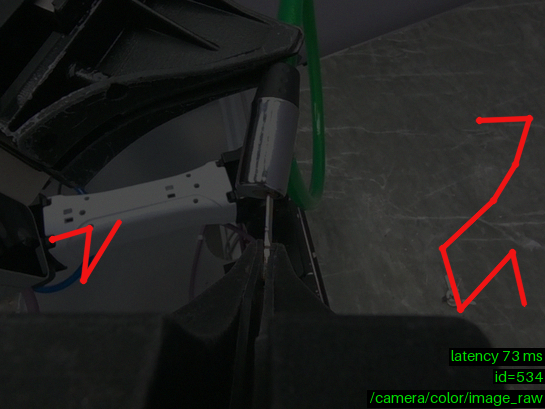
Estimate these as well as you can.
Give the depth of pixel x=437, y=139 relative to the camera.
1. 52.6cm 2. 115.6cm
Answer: 1
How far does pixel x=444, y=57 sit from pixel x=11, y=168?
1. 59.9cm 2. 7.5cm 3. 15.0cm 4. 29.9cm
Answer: 1
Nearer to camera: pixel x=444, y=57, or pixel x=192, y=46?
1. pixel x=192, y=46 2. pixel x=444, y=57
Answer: 1
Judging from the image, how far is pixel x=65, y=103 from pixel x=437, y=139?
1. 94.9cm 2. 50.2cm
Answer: 2
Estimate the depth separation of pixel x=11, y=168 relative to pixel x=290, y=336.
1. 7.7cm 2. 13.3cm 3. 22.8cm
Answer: 2
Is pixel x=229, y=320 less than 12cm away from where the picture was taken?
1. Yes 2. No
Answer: 1
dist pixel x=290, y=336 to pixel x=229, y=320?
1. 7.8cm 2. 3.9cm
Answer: 2
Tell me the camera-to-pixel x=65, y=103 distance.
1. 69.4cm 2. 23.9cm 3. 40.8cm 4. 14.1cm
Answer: 4
